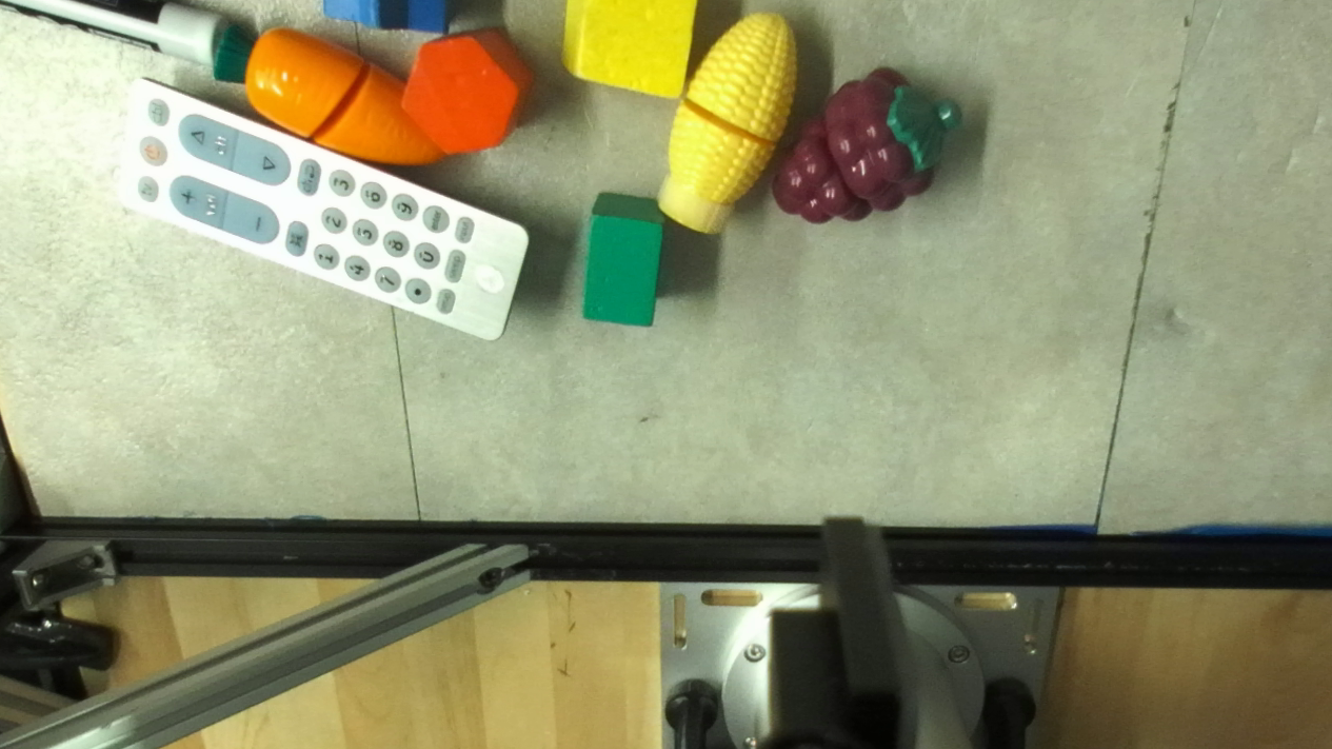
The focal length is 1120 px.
To stop the yellow block seen at (x=631, y=3) from being pushed sideways into the remote, which side of the yellow block seen at (x=631, y=3) should a stopper go on, right or left, as the camera sees it? -> left
In a left-right mirrored copy of this photo, which side shows the remote, right or left? -> right
